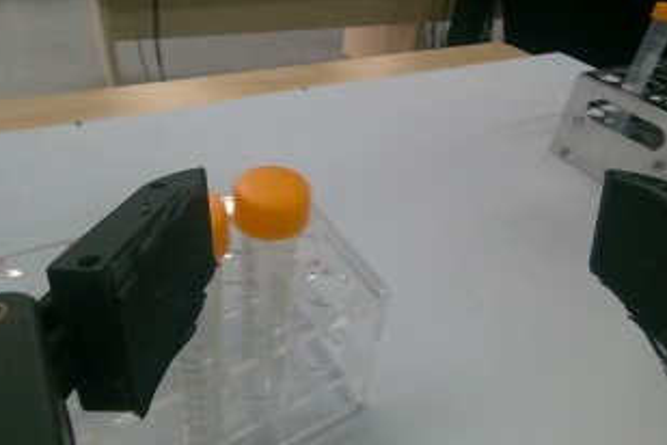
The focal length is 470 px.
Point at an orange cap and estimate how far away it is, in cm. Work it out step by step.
Pixel: (268, 189)
Edge pixels: (236, 203), (309, 203)
Apparent span = 309 - 236 = 73 px
Physical span ≈ 1.9 cm
Depth = focal length * physical span / apparent span = 470 * 1.9 / 73 = 12.2 cm
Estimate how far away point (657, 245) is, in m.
0.08
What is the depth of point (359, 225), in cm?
30.6
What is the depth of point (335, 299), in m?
0.17
